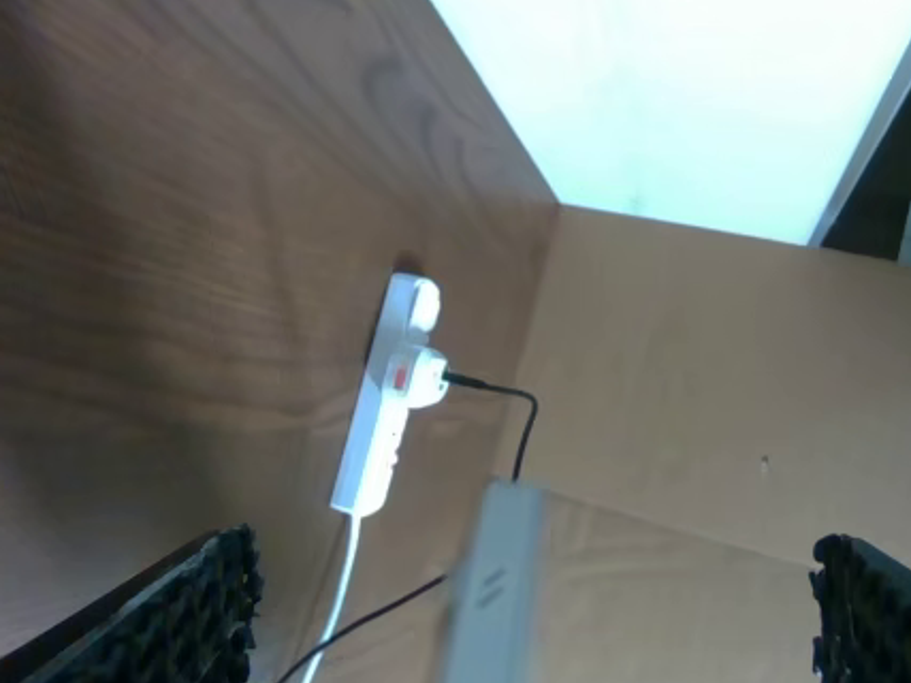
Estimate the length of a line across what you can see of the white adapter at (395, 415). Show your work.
Physical size ≈ 20.7 cm
Edges: (370, 512), (431, 283)
Size in the image = √((431 − 370)² + (512 − 283)²) = 237 px
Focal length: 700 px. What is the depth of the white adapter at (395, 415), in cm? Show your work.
Distance = focal length × physical size ÷ size in the image = 700 × 20.7 ÷ 237 = 61.1 cm
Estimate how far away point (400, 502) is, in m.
0.717
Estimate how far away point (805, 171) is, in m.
0.713
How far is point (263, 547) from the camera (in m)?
0.502
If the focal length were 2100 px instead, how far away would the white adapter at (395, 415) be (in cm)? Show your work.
Distance = focal length × physical size ÷ size in the image = 2100 × 20.7 ÷ 237 = 183.4 cm
